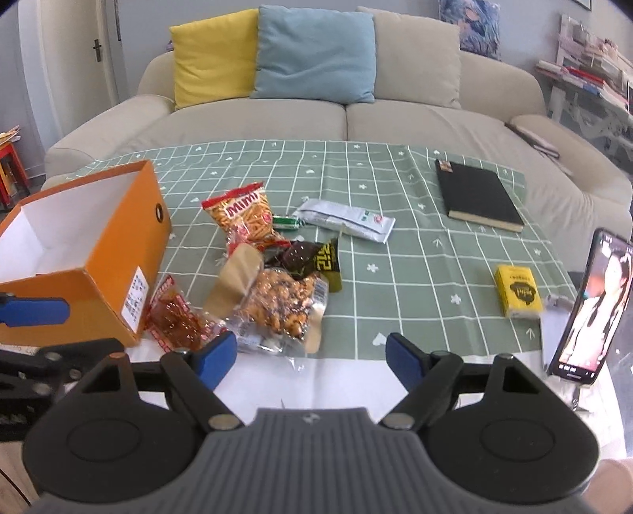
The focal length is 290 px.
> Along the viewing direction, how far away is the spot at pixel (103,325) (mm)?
238 millimetres
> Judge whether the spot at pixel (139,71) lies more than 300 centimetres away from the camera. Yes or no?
no
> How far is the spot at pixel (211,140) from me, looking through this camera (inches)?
26.9 inches
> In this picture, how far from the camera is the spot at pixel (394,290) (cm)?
32.8 centimetres
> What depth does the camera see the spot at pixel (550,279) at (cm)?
33.0 centimetres
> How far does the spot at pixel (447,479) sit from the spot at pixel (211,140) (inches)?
31.2 inches
